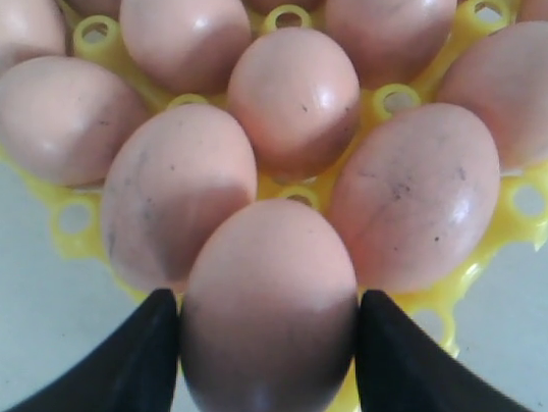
<question>i need the depth for the yellow lattice at (x=517, y=219)
Measure in inches.</question>
<answer>Roughly 6.0 inches</answer>
<question>Compared with the egg at (x=267, y=365), is pixel (x=402, y=188) closer to the camera?</question>
<answer>No</answer>
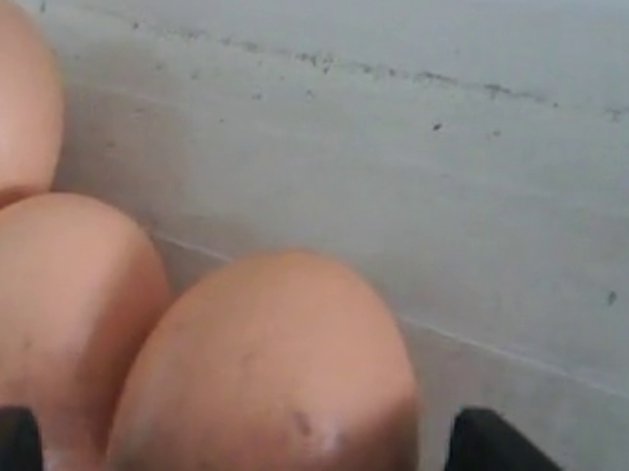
<question>i need the depth for the egg at (x=265, y=456)
Measure in inches.</question>
<answer>Roughly 4.4 inches</answer>
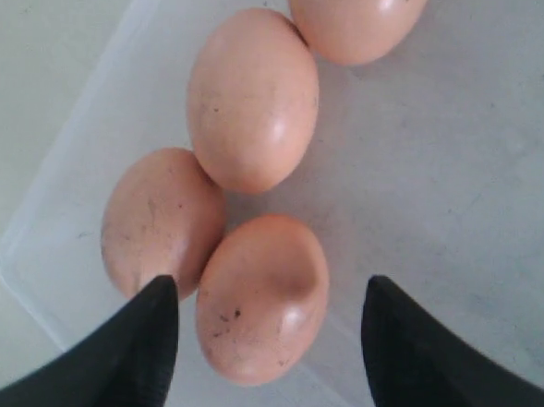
<question>i need the depth for pixel (x=34, y=76)
Measure in inches.</question>
<answer>Roughly 8.5 inches</answer>
